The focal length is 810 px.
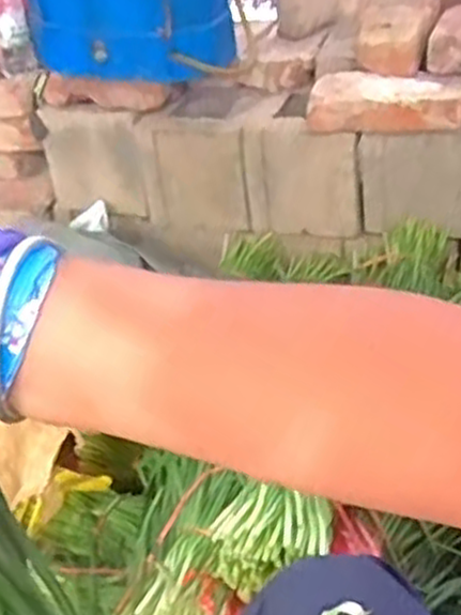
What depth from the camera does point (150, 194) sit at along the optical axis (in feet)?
4.969

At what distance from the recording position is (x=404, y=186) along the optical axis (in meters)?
1.318

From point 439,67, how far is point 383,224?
0.844ft

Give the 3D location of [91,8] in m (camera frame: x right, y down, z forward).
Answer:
(-0.238, -0.510, 1.440)

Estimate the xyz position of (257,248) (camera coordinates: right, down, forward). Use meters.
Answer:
(0.048, -0.103, 1.447)

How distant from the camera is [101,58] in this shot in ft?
4.850

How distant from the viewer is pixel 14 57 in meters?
1.553

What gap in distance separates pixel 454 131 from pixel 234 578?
0.799 meters

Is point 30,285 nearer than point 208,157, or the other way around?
point 30,285

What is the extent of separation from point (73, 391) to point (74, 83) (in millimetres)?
1318

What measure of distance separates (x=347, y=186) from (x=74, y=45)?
0.563 metres

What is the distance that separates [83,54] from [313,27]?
17.10 inches

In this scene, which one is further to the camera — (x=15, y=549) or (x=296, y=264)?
(x=296, y=264)

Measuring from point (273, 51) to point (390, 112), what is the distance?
13.89 inches

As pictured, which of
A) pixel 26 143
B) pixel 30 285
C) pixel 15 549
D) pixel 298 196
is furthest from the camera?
pixel 26 143

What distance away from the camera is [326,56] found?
1.454 meters

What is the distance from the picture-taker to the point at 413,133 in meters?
1.256

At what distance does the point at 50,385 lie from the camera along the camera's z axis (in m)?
0.272

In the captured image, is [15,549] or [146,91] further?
[146,91]

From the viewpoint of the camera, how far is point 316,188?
1.373 metres

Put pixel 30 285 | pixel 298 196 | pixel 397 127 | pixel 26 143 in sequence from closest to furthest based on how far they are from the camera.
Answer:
pixel 30 285 < pixel 397 127 < pixel 298 196 < pixel 26 143

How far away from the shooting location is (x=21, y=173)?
64.70 inches

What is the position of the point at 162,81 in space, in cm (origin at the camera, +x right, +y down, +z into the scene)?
(-12.0, -39.6, 146.9)
